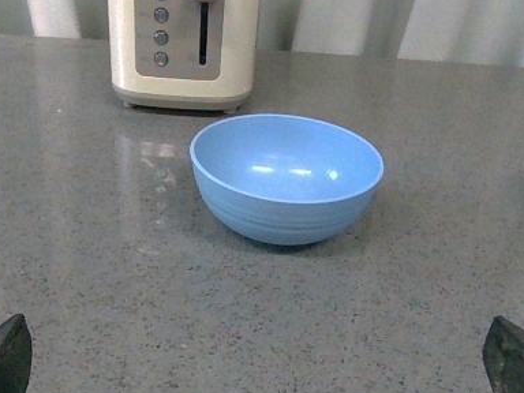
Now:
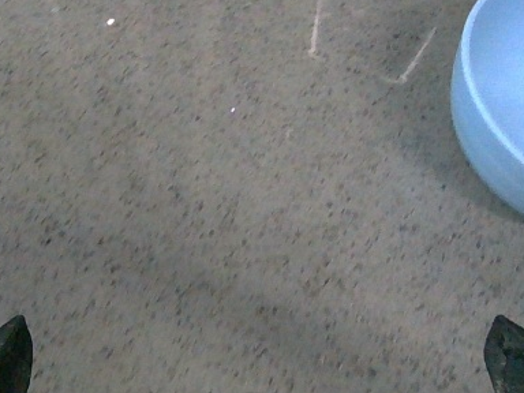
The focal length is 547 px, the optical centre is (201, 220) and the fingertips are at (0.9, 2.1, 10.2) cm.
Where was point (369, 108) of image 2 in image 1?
[158, 215]
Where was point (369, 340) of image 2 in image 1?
[177, 329]
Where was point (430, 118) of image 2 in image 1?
[198, 215]
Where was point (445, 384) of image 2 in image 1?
[234, 342]
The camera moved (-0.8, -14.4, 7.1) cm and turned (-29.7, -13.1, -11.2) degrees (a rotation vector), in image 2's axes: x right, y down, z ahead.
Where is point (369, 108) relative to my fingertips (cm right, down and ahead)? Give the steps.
In image 1: (158, 215)
Lens distortion: small
Without the rotation = (158, 215) rotated by (29.7, 13.1, 11.2) degrees = (323, -96)
Disparity in y = -96 - 108 = -204 px
Pixels from centre = -96 - 220 = -316 px
Depth = (focal length * move down - pixels from centre * move ahead) / disparity = (547 * (-14.4) - (-316) * 7.1) / (-204) = (-7876.8 - (-2243.6)) / (-204) = -5633.2 / (-204) = 27.6 cm
Right of the camera = (x - centre x) * depth / focal length = (369 - 201) * 27.6 / 547 = 8.5 cm
Down from the camera = (y - centre y) * depth / focal length = (108 - 220) * 27.6 / 547 = -5.7 cm
From the fingertips = (right, down, depth) - fingertips = (8.5, -5.7, 27.6) - (0.9, 2.1, 10.2) = (7.6, -7.8, 17.4) cm
Would closing now pinch that exact spot? no
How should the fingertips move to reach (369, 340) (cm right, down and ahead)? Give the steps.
In image 1: (177, 329)
Lens distortion: small
Without the rotation = (177, 329) rotated by (29.7, 13.1, 11.2) degrees = (314, 44)
Disparity in y = 44 - 340 = -296 px
Pixels from centre = 44 - 220 = -176 px
Depth = (focal length * move down - pixels from centre * move ahead) / disparity = (547 * (-14.4) - (-176) * 7.1) / (-296) = (-7876.8 - (-1249.6)) / (-296) = -6627.2 / (-296) = 22.4 cm
Right of the camera = (x - centre x) * depth / focal length = (369 - 201) * 22.4 / 547 = 6.9 cm
Down from the camera = (y - centre y) * depth / focal length = (340 - 220) * 22.4 / 547 = 4.9 cm
From the fingertips = (right, down, depth) - fingertips = (6.9, 4.9, 22.4) - (0.9, 2.1, 10.2) = (6.0, 2.8, 12.2) cm
Would closing now pinch that exact spot? no
